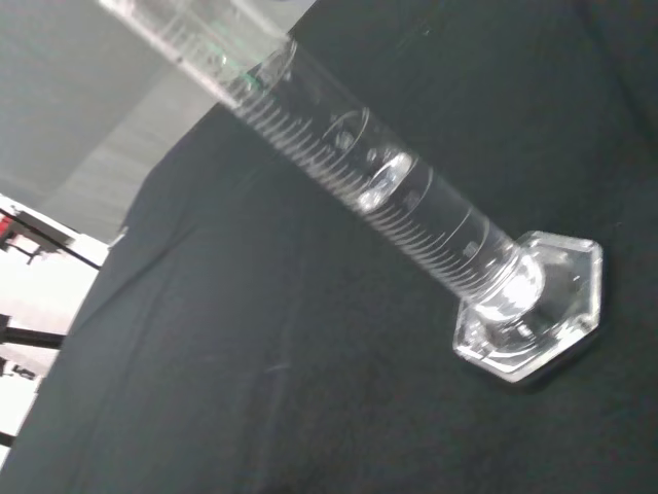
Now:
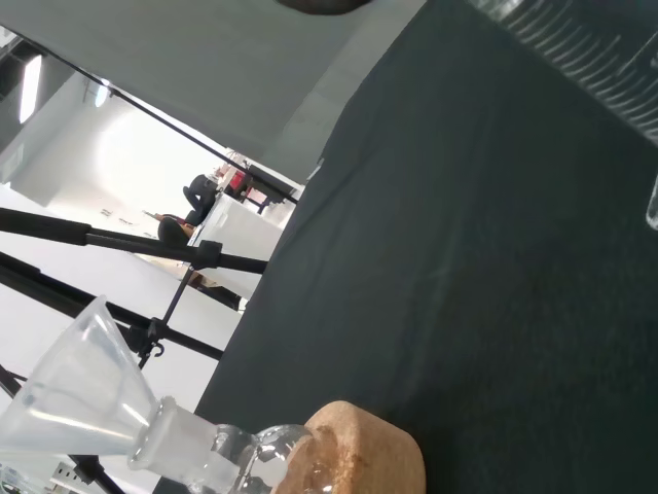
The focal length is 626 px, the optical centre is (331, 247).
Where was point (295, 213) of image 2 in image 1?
[98, 282]
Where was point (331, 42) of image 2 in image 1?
[124, 97]
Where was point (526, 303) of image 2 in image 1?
[361, 405]
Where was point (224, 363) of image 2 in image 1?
[16, 453]
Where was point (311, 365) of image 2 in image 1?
[137, 459]
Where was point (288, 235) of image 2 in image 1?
[91, 307]
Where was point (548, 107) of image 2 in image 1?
[364, 226]
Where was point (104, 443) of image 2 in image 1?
out of view
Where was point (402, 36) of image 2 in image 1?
[209, 114]
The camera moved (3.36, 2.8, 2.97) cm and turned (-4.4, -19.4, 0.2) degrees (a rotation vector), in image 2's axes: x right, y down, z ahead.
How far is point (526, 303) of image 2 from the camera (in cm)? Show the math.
Same point in image 1: (361, 405)
Lens distortion: small
Without the rotation = (361, 405) rotated by (4.4, 19.4, -0.2) degrees = (584, 364)
Shift in y = 364 − 303 = 61 px
Pixels from centre = 364 − 247 = 117 px
Depth = (focal length × move down − pixels from centre × move ahead) / shift = (626 × 2.8 − 117 × 2.97) / 61 = (1752.8 − 347.49) / 61 = 1405.31 / 61 = 23.0 cm
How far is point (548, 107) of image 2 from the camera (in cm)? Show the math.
Same point in image 1: (364, 226)
Lens distortion: small
Without the rotation = (364, 226) rotated by (4.4, 19.4, -0.2) degrees = (590, 173)
Shift in y = 173 − 107 = 66 px
Pixels from centre = 173 − 247 = -74 px
Depth = (focal length × move down − pixels from centre × move ahead) / shift = (626 × 2.8 − (-74) × 2.97) / 66 = (1752.8 − (-219.78)) / 66 = 1972.58 / 66 = 29.9 cm
